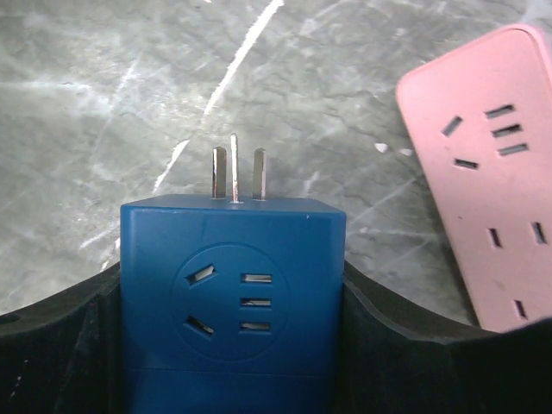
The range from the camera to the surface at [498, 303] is 0.140m.
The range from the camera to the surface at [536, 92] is 0.114m.
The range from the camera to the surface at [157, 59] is 0.153m.
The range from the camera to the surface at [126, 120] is 0.156m.
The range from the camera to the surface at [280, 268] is 0.098m.
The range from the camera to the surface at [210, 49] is 0.153m.
